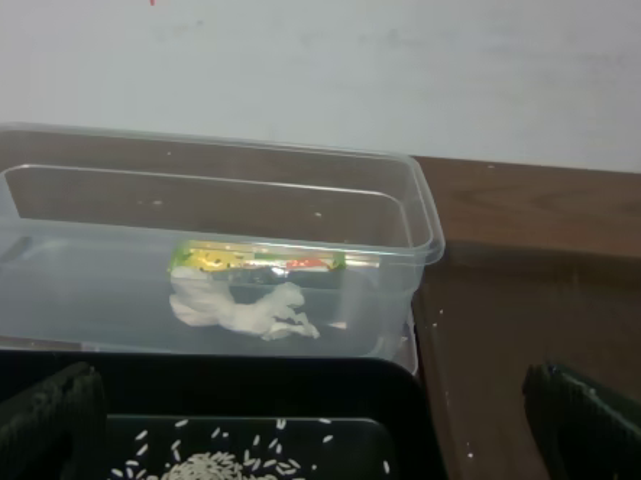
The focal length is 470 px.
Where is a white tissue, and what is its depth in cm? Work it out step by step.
Position in the image: (204, 307)
Edges: (173, 295), (306, 315)
Apparent span = sqrt((306 - 173)^2 + (315 - 295)^2) = 134 px
Physical span: about 8.0 cm
Distance from the camera = focal length * physical span / apparent span = 470 * 8.0 / 134 = 28.1 cm
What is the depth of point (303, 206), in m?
0.38
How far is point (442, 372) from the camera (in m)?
0.31
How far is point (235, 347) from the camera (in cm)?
30.2
